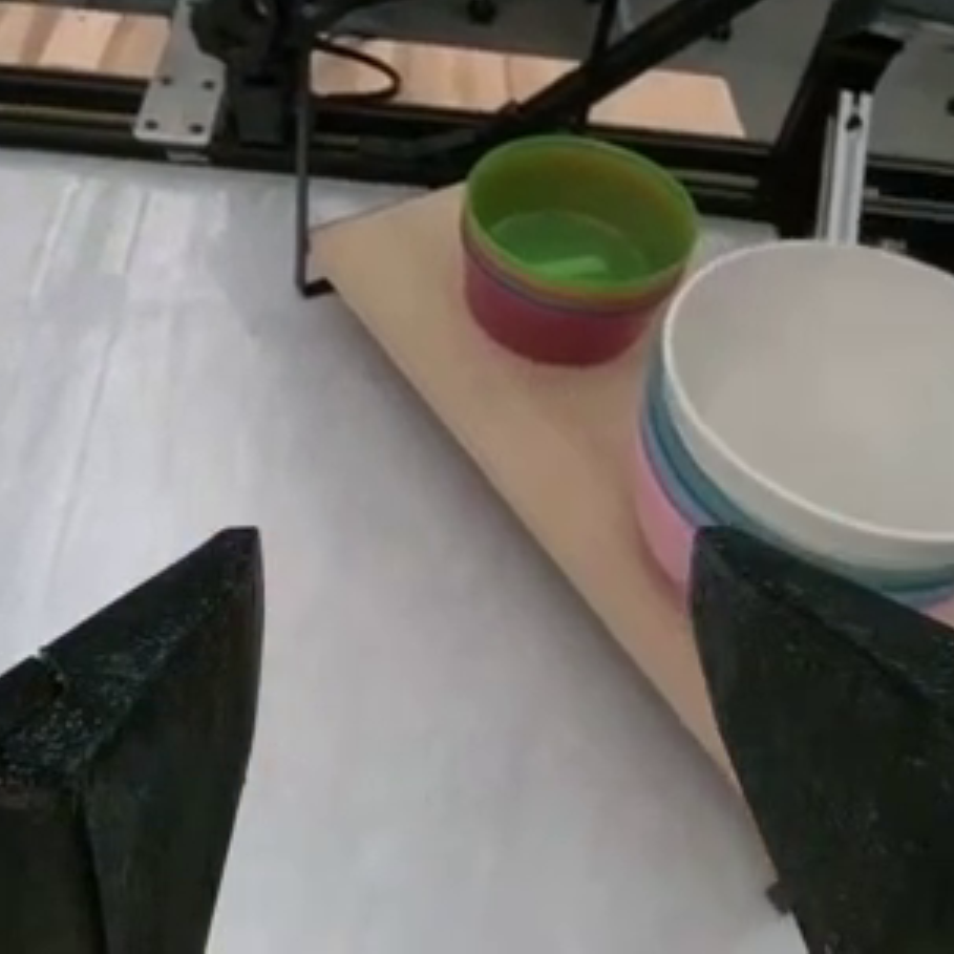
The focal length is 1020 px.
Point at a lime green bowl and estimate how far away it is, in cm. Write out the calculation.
Pixel: (577, 212)
Edge pixels: (467, 198), (695, 244)
Apparent span = sqrt((695 - 467)^2 + (244 - 198)^2) = 233 px
Real span ≈ 12.2 cm
Distance = focal length * real span / apparent span = 1020 * 12.2 / 233 = 53.4 cm
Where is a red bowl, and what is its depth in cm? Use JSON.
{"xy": [555, 335], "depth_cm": 53.0}
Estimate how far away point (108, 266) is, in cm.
63.6
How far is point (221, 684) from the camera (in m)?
0.086
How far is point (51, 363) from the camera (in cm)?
57.7
